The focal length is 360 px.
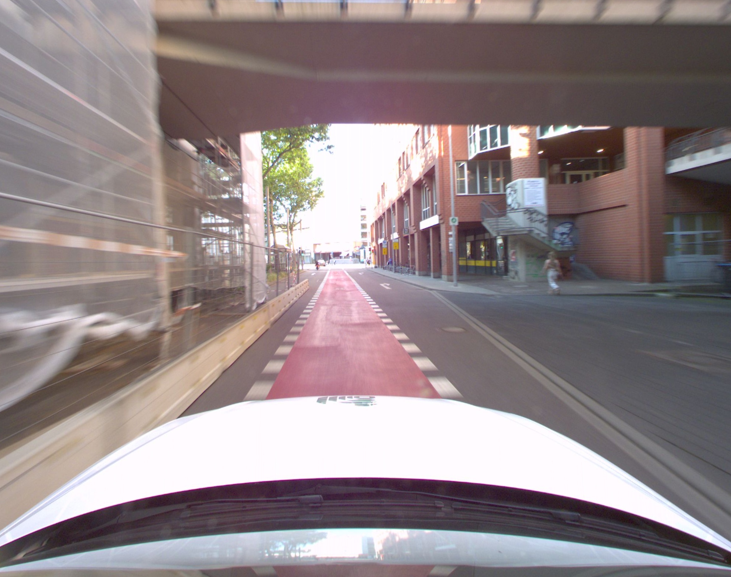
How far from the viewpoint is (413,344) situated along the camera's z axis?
22.2 feet

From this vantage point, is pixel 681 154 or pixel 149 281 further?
pixel 681 154

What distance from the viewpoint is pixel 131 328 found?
169 inches

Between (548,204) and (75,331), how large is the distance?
21450mm

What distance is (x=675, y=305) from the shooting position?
35.9 ft

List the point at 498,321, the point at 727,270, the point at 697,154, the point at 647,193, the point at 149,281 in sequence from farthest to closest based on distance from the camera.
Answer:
the point at 647,193, the point at 697,154, the point at 727,270, the point at 498,321, the point at 149,281

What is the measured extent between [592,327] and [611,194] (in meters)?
13.1

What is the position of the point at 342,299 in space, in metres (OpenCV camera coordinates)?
(-0.98, 0.40, 14.50)

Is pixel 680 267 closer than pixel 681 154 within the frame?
Yes

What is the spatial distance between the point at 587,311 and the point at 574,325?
2316 millimetres

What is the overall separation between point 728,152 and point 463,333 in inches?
550

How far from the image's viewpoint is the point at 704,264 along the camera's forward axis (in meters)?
17.1

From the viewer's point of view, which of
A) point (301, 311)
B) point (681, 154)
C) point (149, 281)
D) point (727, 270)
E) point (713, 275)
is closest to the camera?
point (149, 281)

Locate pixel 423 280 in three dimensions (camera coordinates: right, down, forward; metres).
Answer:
(3.66, -0.59, 23.69)

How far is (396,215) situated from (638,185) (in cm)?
2314

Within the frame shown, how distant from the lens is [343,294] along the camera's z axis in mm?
16495

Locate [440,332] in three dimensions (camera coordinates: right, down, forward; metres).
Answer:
(1.57, 0.90, 7.88)

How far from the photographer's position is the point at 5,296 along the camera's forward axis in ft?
8.76

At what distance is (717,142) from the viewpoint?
13.9m

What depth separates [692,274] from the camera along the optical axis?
1713 centimetres

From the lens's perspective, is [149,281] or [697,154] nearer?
[149,281]

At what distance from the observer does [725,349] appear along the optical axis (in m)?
6.17

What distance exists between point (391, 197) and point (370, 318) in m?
29.2
